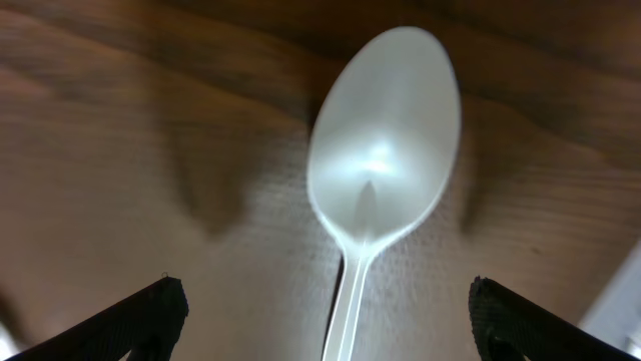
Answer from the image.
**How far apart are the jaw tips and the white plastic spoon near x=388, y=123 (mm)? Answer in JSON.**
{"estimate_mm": 53}

